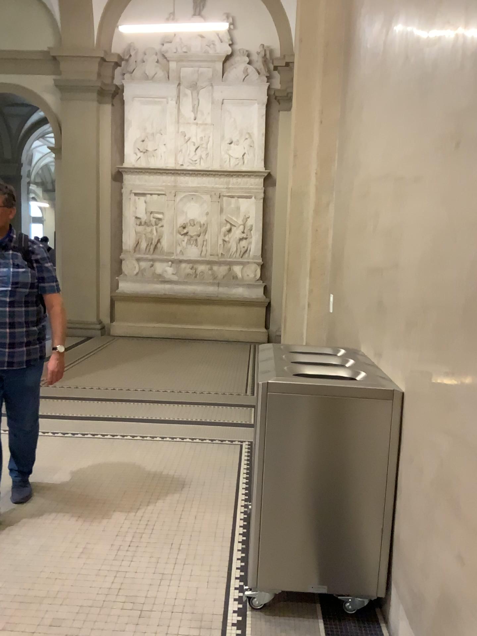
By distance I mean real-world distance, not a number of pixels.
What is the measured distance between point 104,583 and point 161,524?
0.56 m

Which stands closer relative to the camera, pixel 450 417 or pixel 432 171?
pixel 450 417

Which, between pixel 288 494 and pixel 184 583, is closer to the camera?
pixel 288 494

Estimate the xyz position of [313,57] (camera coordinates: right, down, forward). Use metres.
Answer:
(0.62, -2.17, 4.45)

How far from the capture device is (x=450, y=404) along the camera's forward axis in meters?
1.60

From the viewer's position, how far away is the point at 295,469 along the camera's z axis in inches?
85.3

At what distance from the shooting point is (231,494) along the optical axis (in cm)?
332

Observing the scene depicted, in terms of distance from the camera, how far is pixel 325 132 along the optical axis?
14.4 feet

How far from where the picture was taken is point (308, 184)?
4586 mm

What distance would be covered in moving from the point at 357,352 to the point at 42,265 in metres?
1.83

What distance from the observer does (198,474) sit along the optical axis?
142 inches

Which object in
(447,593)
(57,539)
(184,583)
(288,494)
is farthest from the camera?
(57,539)

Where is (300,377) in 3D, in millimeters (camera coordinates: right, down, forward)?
(262, 264, 2283)

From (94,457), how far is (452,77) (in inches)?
129

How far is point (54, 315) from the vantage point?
2.90 meters

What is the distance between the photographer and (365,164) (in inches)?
121

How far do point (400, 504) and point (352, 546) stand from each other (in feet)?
1.00

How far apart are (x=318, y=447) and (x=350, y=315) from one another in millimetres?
1408

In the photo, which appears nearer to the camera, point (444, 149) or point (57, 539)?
point (444, 149)

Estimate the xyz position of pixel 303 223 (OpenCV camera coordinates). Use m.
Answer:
(0.55, -0.80, 4.61)

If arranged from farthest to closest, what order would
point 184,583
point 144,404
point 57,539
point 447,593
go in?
point 144,404
point 57,539
point 184,583
point 447,593

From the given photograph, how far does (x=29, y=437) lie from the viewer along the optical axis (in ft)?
10.3

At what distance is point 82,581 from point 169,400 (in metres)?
2.47
